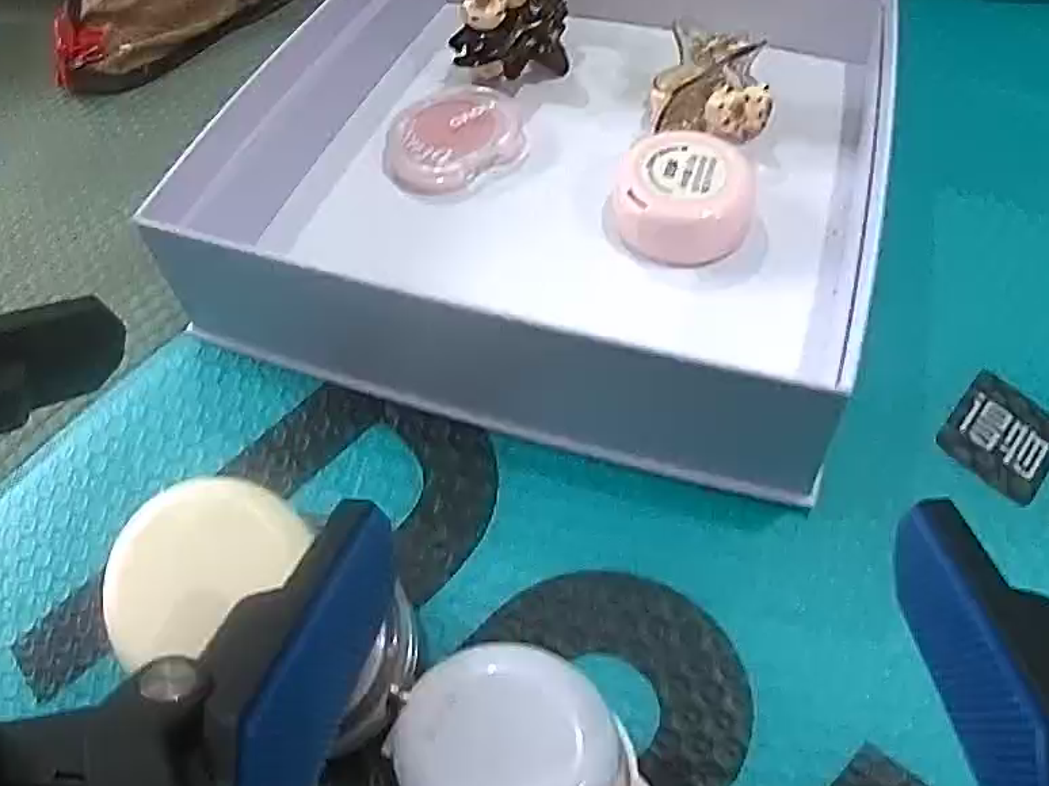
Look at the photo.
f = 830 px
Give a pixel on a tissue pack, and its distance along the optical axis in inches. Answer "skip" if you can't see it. skip
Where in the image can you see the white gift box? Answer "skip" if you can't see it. (x=517, y=354)
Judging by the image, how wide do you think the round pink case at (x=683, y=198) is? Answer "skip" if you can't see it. 1.9 inches.
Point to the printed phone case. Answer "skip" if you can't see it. skip
